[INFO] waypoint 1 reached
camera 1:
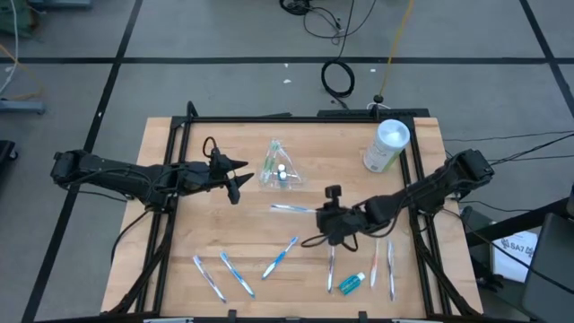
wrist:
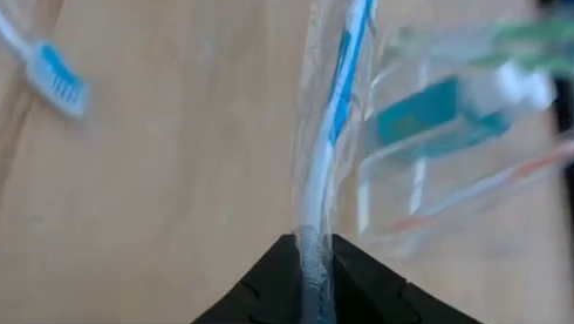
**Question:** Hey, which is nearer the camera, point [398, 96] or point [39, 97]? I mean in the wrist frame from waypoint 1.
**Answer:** Point [39, 97].

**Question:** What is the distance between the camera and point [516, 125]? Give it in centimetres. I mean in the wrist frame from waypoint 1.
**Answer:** 40.4 cm.

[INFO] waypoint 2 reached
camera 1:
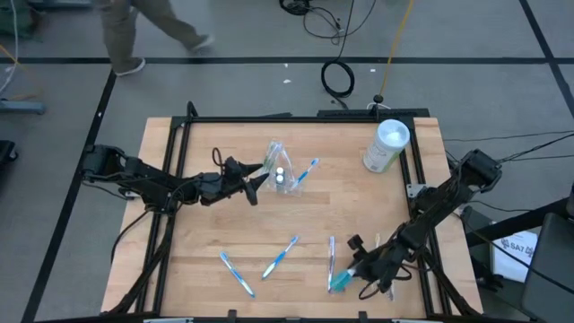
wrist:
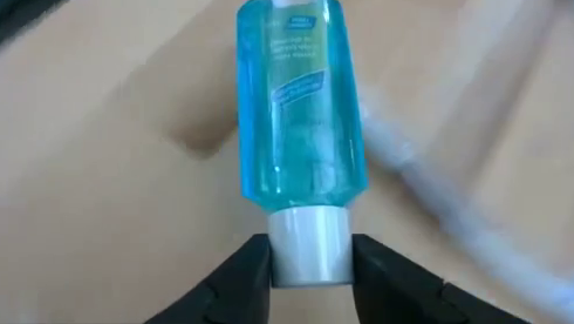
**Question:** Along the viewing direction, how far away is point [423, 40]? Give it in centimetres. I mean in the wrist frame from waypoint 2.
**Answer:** 19.6 cm.

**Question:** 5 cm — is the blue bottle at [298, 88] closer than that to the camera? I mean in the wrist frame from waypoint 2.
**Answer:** No.

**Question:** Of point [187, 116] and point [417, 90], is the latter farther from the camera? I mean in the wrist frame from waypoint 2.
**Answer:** Yes.

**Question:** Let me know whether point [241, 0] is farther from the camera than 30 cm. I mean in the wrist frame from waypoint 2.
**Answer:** No.

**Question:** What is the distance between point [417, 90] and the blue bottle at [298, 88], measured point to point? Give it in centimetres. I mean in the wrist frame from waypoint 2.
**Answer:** 10.1 cm.

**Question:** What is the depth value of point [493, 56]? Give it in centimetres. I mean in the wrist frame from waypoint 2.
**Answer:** 20.0 cm.

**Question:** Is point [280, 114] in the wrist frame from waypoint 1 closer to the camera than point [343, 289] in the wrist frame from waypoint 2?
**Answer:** No.

